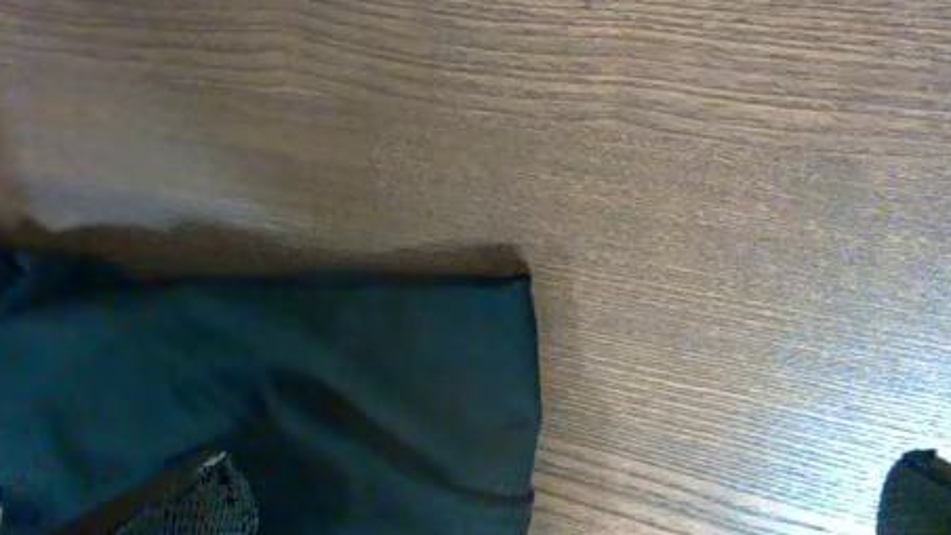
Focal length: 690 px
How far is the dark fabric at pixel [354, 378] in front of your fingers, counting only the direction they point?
0.164 metres
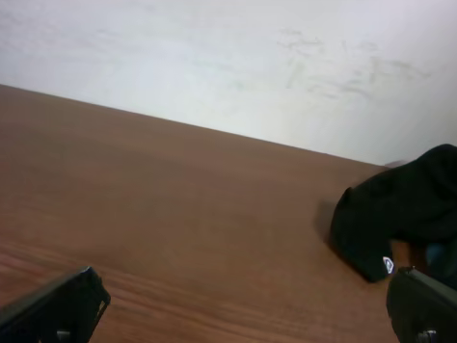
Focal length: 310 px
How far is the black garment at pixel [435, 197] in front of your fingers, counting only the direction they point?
0.286 metres
